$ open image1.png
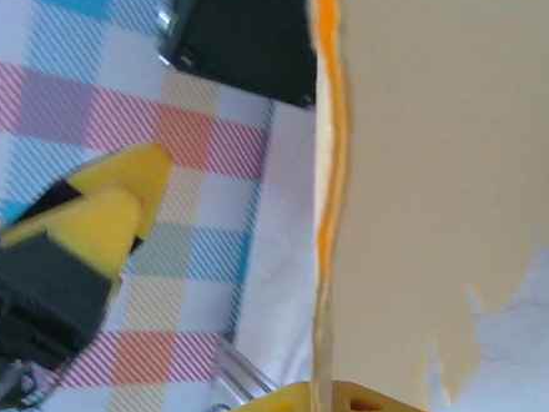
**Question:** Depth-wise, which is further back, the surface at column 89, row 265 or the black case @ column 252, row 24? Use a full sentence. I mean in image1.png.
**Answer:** Of the surface at column 89, row 265 and the black case @ column 252, row 24, the one with the larger depth is the black case @ column 252, row 24.

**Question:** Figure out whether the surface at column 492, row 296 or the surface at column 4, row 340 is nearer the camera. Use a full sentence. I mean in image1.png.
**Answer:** Of the two, the surface at column 4, row 340 and the surface at column 492, row 296, the one nearest the camera is the surface at column 4, row 340.

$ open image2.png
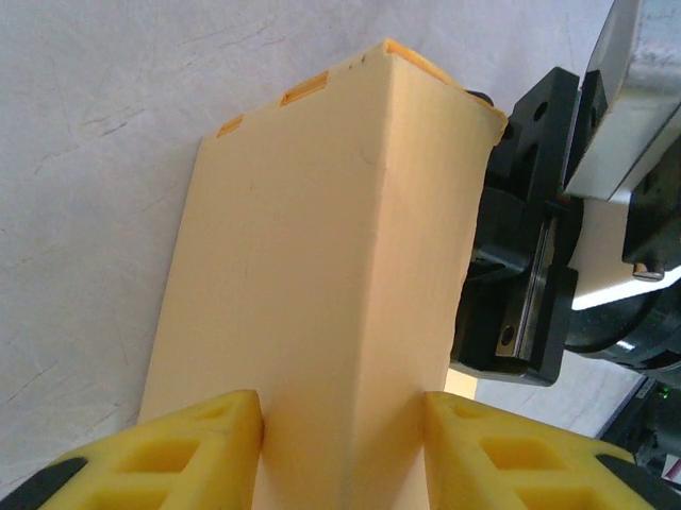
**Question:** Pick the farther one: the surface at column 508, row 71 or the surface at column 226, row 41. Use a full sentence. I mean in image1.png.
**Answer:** Between the surface at column 508, row 71 and the surface at column 226, row 41, the object deeper in the scene is the surface at column 226, row 41.

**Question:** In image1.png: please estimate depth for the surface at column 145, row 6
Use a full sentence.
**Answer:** The surface at column 145, row 6 is at a depth of 0.726 metres.

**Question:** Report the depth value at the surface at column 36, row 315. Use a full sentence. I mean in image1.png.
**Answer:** The surface at column 36, row 315 lies at roughly 0.241 metres from the camera.

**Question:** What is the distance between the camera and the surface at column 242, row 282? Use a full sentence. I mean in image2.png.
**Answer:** The scene depth at the surface at column 242, row 282 is 0.108 metres.

